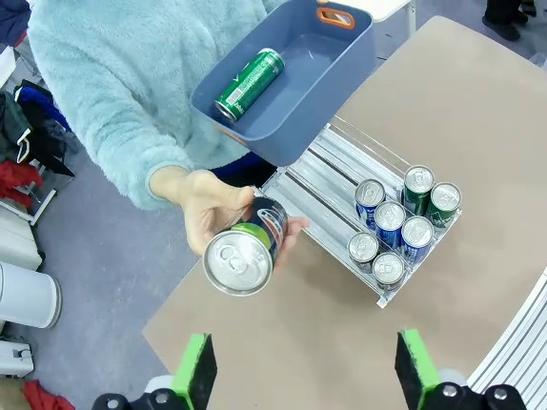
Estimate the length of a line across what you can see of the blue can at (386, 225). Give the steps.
Physical size ≈ 4.2 cm
Edges: (375, 225), (401, 225)
Size in pixels = 401 - 375 = 26 px
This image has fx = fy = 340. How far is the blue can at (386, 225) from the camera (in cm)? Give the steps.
Distance from the camera = focal length * physical size / size in pixels = 340 * 4.2 / 26 = 54.9 cm
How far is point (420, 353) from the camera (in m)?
0.12
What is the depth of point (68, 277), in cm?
196.4
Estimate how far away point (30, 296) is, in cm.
164.7
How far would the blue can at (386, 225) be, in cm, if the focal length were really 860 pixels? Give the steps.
Distance from the camera = focal length * physical size / size in pixels = 860 * 4.2 / 26 = 138.9 cm
